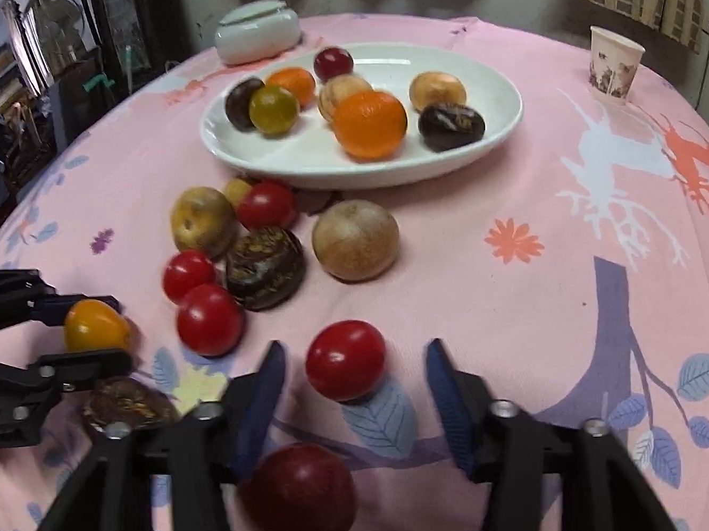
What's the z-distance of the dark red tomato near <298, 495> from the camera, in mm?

The dark red tomato near <298, 495> sits about 76 millimetres away.

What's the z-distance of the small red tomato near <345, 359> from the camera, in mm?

The small red tomato near <345, 359> sits about 110 millimetres away.

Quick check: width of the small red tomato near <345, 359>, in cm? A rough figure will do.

I'd say 3 centimetres.

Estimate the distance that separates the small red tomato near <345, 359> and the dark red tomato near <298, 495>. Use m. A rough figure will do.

Roughly 0.05 metres in a straight line.

